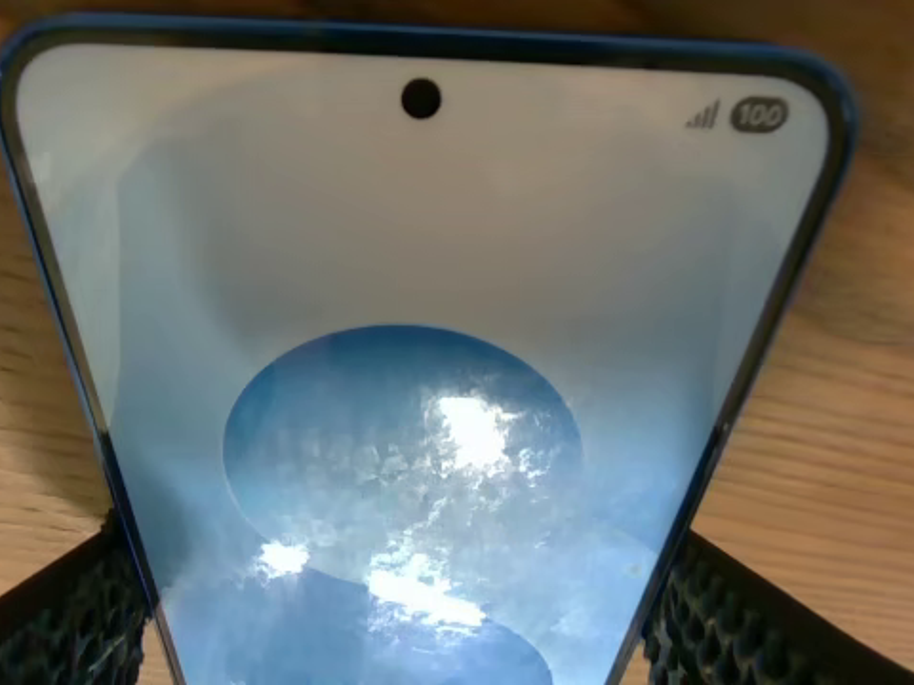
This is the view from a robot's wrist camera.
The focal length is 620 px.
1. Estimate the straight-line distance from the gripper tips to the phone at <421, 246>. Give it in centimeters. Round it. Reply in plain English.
The distance separating the phone at <421, 246> from the fingertips is 6 cm.
